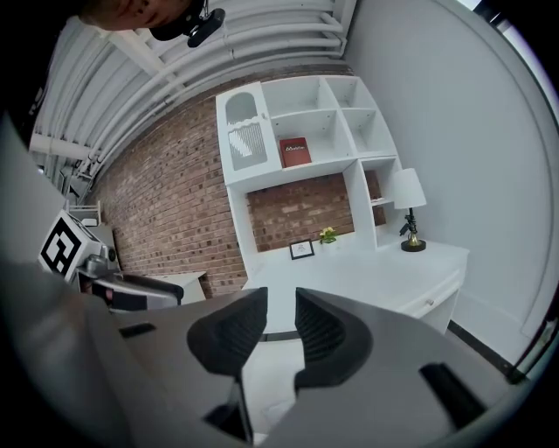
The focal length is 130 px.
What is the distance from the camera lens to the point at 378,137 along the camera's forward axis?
67.1cm

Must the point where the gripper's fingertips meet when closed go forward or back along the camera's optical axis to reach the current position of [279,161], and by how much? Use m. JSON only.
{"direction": "forward", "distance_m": 0.506}

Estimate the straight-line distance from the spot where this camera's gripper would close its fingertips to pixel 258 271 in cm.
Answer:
71.3

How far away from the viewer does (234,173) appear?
63.3 centimetres

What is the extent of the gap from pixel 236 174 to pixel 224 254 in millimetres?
669

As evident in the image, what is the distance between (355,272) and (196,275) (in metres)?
1.172

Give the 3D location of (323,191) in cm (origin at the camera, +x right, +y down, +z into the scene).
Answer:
(30.8, -24.3, 93.3)

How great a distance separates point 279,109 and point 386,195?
3.322 feet

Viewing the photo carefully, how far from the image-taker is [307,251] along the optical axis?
2.795 feet

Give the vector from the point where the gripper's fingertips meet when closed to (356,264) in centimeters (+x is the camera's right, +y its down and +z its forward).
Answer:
(36.2, 13.9, 45.5)

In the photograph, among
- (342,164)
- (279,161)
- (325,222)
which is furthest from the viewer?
(325,222)

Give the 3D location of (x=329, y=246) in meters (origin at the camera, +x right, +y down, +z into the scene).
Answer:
(0.306, 0.141, 0.807)

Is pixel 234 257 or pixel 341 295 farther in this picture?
pixel 234 257

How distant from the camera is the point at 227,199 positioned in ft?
3.222

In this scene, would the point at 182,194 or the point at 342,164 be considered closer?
the point at 342,164

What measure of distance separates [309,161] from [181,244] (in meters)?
1.277

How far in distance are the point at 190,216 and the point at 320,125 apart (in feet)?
4.048

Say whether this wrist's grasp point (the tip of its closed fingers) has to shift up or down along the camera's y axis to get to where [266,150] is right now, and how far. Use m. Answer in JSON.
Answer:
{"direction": "up", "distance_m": 0.424}

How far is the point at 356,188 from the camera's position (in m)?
0.706

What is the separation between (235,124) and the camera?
618mm

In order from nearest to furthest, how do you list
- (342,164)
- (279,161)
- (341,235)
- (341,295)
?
(341,295) < (279,161) < (342,164) < (341,235)

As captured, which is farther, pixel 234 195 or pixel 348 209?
pixel 348 209

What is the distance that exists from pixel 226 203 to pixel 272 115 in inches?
30.45

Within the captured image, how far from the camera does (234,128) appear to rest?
62.0 centimetres

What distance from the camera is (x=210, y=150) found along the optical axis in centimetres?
97.3

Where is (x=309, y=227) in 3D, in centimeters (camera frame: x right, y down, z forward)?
(20.5, 2.8, 95.6)

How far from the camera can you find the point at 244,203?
0.858 meters
